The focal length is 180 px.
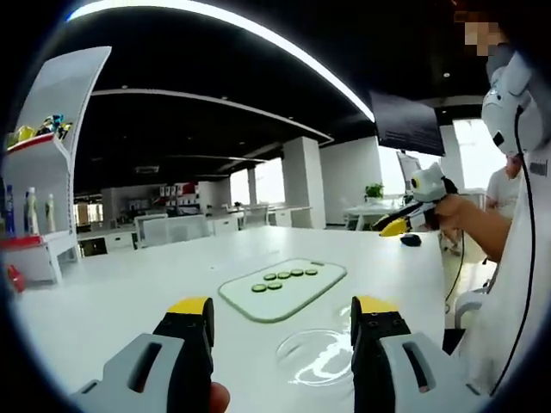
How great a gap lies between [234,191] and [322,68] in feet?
15.74

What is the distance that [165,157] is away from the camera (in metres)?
4.32

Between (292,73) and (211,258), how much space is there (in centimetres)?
283.1

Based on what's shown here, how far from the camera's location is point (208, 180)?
5.82 metres

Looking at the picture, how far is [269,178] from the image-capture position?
5865 millimetres

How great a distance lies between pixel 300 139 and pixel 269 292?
4.71 metres

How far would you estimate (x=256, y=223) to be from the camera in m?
2.98

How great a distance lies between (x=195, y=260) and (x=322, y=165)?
549.9 centimetres

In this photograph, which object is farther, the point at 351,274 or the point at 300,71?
the point at 300,71

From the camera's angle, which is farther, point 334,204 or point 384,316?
point 334,204

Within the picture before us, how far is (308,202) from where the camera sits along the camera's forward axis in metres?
4.54

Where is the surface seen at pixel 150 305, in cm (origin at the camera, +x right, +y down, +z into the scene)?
(-27.9, 20.5, 27.2)

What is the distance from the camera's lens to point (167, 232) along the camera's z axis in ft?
3.18

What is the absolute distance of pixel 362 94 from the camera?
8.458 ft

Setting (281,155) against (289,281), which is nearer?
(289,281)

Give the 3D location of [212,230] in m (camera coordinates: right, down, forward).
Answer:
(-0.978, 0.287, 2.441)

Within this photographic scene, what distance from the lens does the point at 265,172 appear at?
588.2 cm
